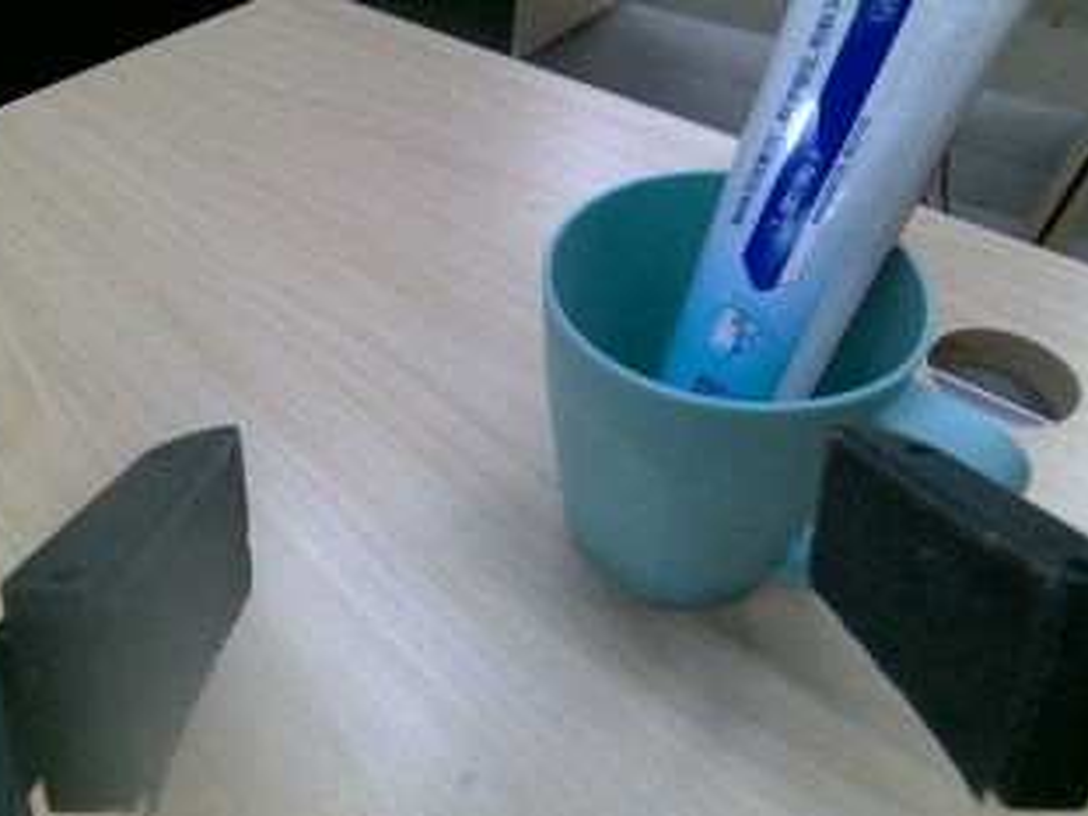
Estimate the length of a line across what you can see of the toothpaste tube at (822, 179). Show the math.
True size ~ 4.0 cm
Opposite edges: (745, 136), (901, 223)
Apparent size = sqrt((901 - 745)**2 + (223 - 136)**2) = 179 px
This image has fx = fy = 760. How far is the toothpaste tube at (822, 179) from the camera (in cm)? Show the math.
Distance = focal length * true size / apparent size = 760 * 4.0 / 179 = 17.0 cm
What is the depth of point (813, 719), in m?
0.206
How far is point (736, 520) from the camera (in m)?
0.183
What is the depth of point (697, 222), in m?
0.212
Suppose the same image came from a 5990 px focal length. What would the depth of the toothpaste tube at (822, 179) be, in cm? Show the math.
Distance = focal length * true size / apparent size = 5990 * 4.0 / 179 = 133.9 cm
